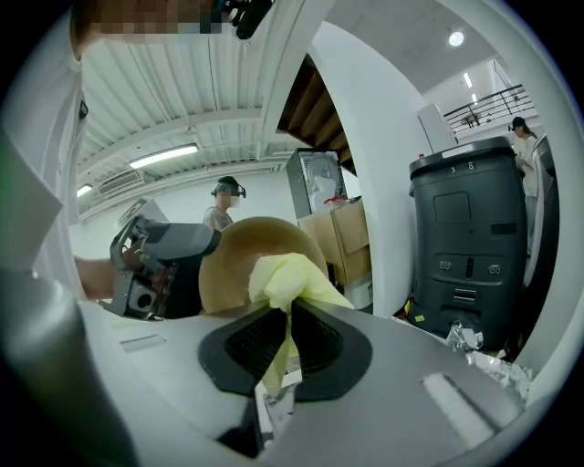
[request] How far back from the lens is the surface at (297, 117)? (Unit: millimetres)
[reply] 1711 mm.
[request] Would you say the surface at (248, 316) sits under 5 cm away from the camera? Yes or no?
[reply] No.
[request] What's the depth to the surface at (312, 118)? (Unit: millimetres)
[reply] 1669 mm.
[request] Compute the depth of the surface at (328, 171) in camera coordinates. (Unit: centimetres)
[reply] 155.9 cm.
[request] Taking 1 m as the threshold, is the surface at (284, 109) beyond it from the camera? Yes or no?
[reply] Yes.
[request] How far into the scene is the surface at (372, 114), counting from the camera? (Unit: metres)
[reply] 0.694 m.
